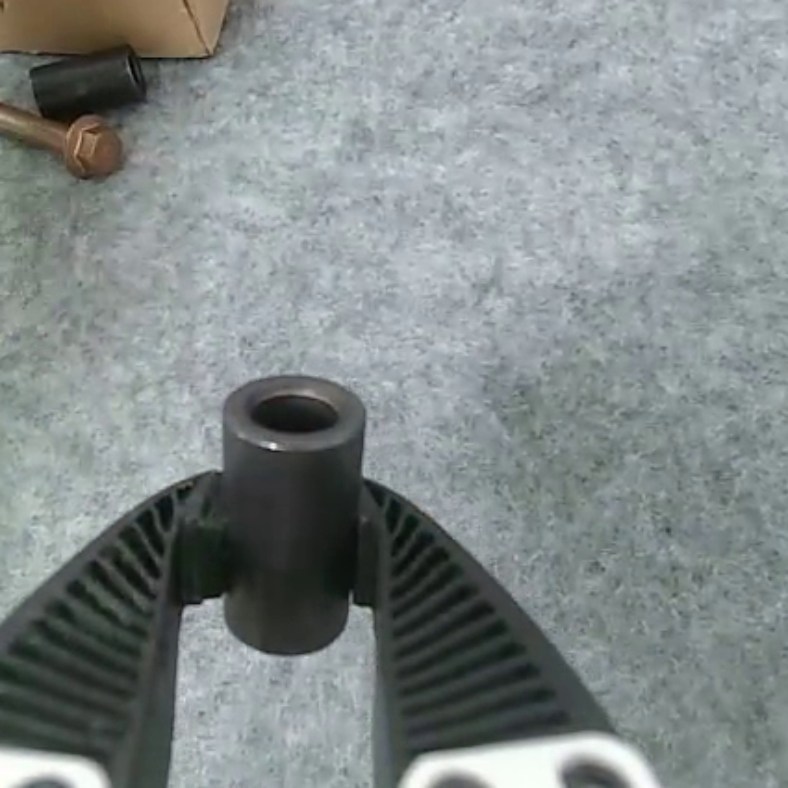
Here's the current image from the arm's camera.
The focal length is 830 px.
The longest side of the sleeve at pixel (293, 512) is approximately 41 mm.
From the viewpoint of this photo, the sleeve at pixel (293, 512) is 110 mm away.
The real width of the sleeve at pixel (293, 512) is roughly 18 mm.
